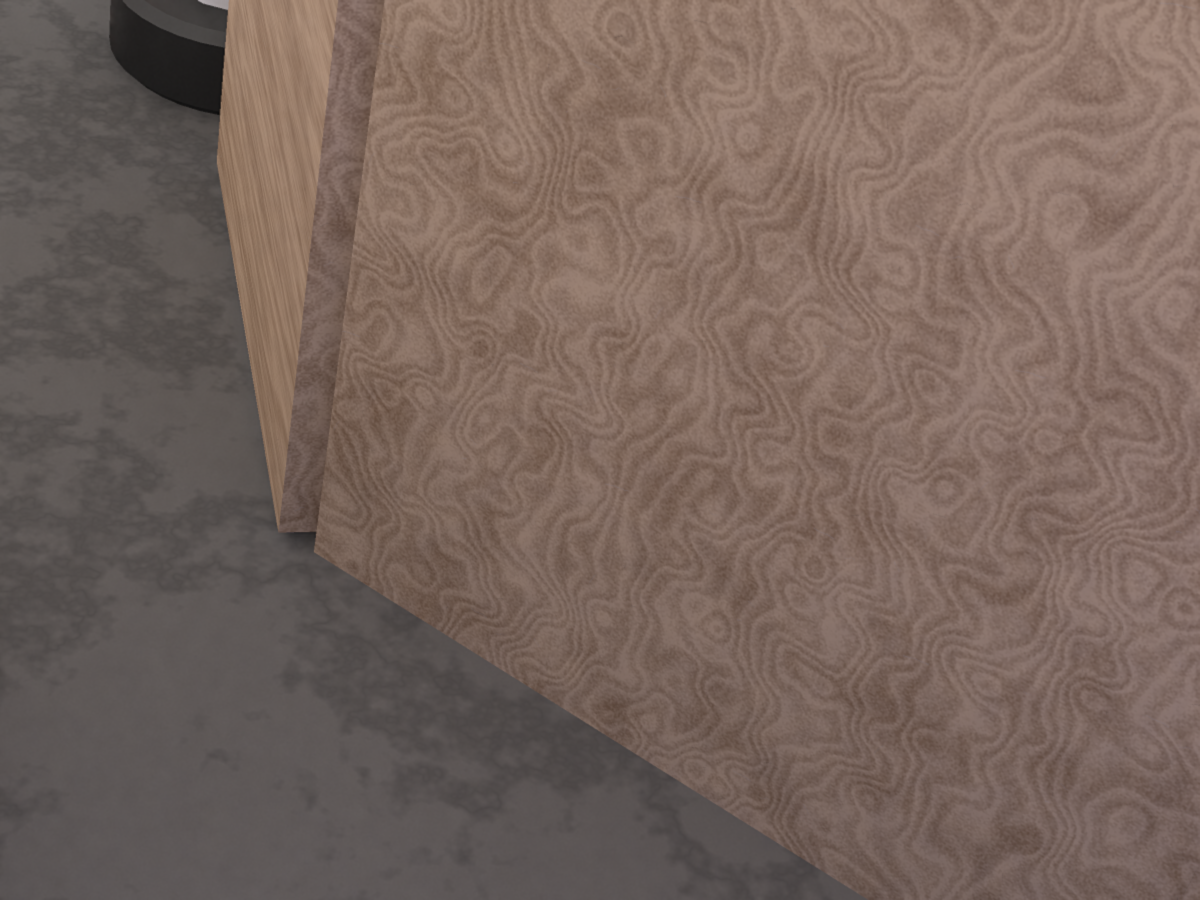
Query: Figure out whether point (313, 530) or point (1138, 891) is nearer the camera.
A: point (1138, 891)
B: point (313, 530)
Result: A
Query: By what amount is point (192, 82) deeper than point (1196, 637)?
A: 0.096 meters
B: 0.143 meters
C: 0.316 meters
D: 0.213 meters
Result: C
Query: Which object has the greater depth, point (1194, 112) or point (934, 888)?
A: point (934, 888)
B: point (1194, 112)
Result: A
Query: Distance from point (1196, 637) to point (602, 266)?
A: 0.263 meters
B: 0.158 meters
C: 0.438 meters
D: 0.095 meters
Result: B
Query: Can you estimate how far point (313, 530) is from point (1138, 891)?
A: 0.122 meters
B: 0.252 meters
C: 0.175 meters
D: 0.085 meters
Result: B
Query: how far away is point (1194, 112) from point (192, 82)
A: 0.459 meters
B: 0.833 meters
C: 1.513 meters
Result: A
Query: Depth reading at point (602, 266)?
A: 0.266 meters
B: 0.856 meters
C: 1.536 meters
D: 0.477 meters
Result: D
